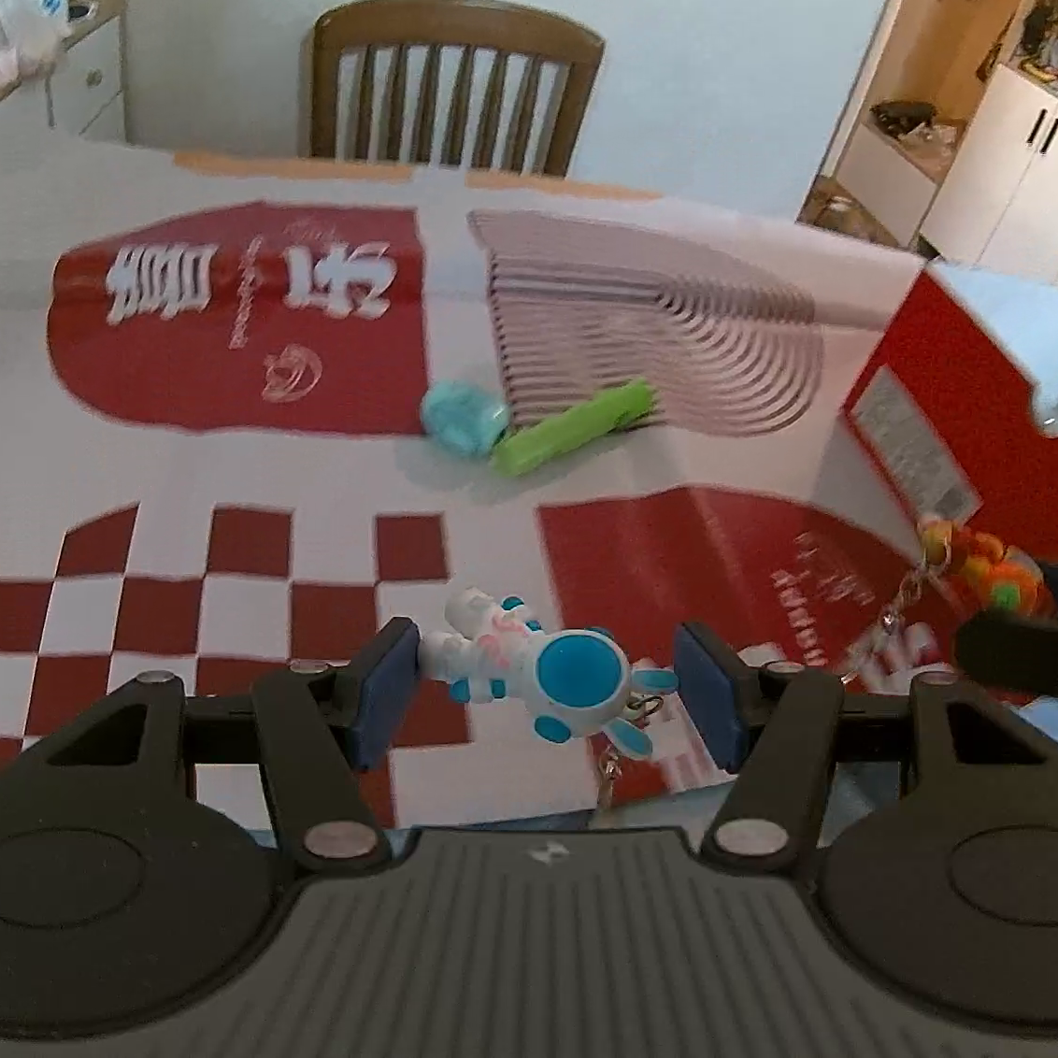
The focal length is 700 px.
[request] How far should the jaws open to grab the light blue toy near (462, 414)?
[reply] The breadth of the light blue toy near (462, 414) is about 3.9 cm.
[request] what is distance of the green stick toy near (574, 428) to the camera
[reply] Along the camera's viewing axis, the green stick toy near (574, 428) is 31.3 cm out.
[request] Depth estimate for the wooden chair near (452, 87), please.
[reply] The depth of the wooden chair near (452, 87) is 102.1 cm.
[request] Depth-wise, the dragon keychain near (985, 559) or the light blue toy near (462, 414): which comes first?
[reply] Of the two, the dragon keychain near (985, 559) and the light blue toy near (462, 414), the one nearest the camera is the dragon keychain.
